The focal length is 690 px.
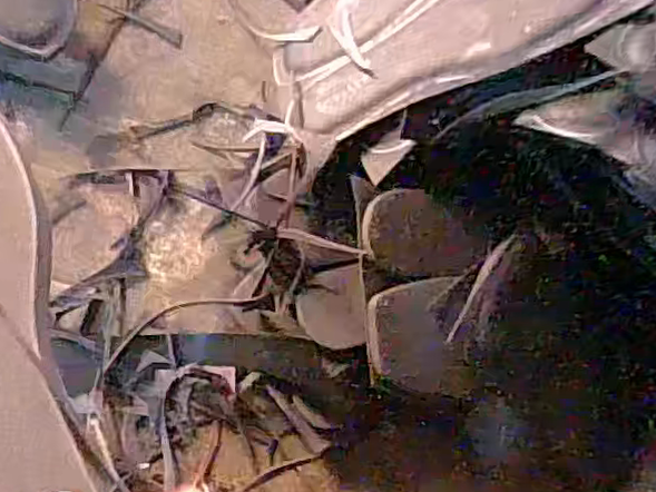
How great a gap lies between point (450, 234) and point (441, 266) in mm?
27

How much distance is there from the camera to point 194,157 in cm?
66.7

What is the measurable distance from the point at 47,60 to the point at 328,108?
0.891 ft

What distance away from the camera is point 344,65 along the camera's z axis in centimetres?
63.5

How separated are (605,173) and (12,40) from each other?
51.8 cm

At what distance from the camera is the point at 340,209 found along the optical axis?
603 millimetres

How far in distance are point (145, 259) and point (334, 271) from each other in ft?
0.587

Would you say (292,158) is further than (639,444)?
No

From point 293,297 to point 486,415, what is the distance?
0.198 metres

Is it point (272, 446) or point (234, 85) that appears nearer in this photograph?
point (272, 446)

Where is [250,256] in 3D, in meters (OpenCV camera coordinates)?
(-0.075, 0.011, 0.644)

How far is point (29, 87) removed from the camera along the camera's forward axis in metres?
0.641

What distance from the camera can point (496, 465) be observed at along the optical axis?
654 millimetres

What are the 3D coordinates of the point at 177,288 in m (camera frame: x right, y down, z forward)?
(-0.141, 0.040, 0.635)

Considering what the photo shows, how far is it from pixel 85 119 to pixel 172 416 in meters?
0.295

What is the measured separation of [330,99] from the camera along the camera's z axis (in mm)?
631

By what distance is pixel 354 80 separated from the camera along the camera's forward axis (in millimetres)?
627

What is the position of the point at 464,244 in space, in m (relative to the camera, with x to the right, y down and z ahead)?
(0.104, 0.003, 0.609)

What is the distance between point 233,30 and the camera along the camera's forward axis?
2.314ft

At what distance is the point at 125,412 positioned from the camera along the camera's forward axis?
59.3cm
